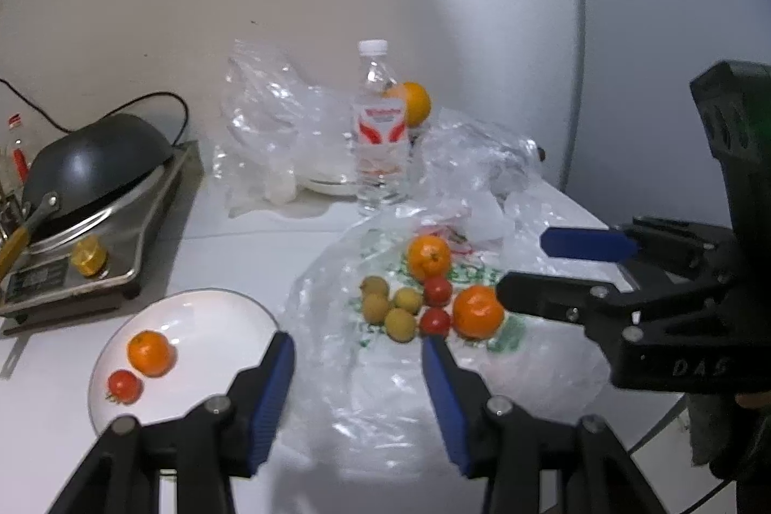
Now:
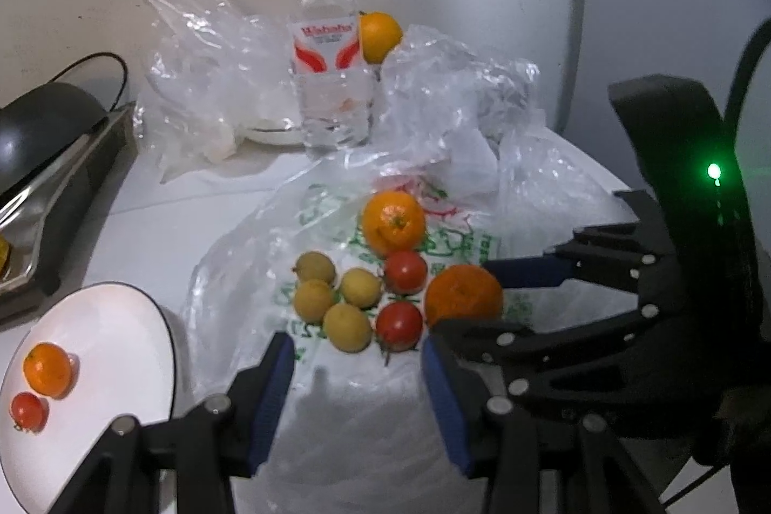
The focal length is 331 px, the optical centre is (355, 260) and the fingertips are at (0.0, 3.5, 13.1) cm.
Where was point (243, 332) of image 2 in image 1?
[325, 328]
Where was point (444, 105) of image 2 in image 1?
[465, 173]
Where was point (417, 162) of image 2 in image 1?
[447, 216]
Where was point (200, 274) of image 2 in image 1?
[305, 283]
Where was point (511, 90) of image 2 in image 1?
[513, 162]
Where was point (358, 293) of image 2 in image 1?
[407, 303]
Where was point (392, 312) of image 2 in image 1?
[431, 315]
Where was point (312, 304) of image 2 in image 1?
[377, 309]
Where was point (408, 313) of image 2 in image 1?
[442, 315]
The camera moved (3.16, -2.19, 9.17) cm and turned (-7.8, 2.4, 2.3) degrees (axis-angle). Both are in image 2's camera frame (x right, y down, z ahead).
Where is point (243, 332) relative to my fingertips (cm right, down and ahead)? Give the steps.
Same point in image 1: (325, 328)
Lens distortion: too large to triangulate
Depth by eye ≈ 18.1 cm
Right of the camera ≈ -6.4 cm
Down from the camera ≈ 4.2 cm
From the fingertips = (right, down, depth) − fingertips = (-6.4, 4.2, 18.1) − (0.0, 3.5, 13.1) = (-6.4, 0.7, 5.0) cm
Would closing now pinch that exact spot? no
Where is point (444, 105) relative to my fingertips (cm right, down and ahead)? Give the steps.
Same point in image 1: (465, 173)
Lens distortion: too large to triangulate
Depth by eye ≈ 22.7 cm
Right of the camera ≈ 6.8 cm
Down from the camera ≈ -11.8 cm
From the fingertips = (right, down, depth) − fingertips = (6.8, -11.8, 22.7) − (0.0, 3.5, 13.1) = (6.8, -15.3, 9.6) cm
Would closing now pinch that exact spot? no
